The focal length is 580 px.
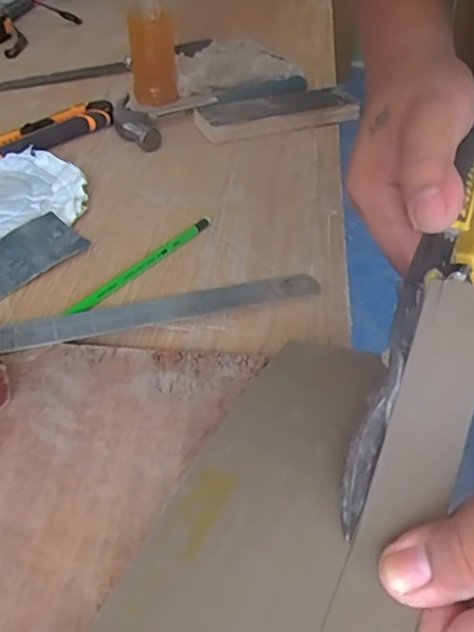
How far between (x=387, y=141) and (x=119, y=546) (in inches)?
8.78

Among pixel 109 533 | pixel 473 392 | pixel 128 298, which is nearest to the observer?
pixel 473 392

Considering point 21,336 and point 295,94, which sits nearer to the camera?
point 21,336

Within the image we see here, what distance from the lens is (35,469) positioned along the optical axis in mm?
289

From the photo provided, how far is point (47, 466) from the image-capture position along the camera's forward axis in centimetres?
29.0

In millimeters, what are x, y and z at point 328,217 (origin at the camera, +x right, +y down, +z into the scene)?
(77, -83, 486)

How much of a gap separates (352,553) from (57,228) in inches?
13.27

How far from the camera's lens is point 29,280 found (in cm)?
41.9

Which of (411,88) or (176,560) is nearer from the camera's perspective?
(176,560)

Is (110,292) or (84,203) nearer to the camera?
(110,292)

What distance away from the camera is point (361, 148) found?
0.960 feet

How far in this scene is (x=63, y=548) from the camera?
25.8cm

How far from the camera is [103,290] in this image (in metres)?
0.40

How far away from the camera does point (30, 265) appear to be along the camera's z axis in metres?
0.43

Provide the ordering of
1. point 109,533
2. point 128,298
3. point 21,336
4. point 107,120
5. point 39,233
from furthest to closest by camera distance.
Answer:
point 107,120, point 39,233, point 128,298, point 21,336, point 109,533

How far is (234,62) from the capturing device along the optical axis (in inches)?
27.68

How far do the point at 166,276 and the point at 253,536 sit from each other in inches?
9.25

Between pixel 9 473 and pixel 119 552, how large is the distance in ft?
0.23

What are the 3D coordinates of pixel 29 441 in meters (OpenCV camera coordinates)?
(-0.105, 0.063, 0.303)

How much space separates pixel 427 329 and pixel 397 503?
68 mm

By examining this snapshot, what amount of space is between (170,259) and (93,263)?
57 millimetres

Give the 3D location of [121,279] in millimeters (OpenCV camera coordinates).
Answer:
(-81, -26, 414)

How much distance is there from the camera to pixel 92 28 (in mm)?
910
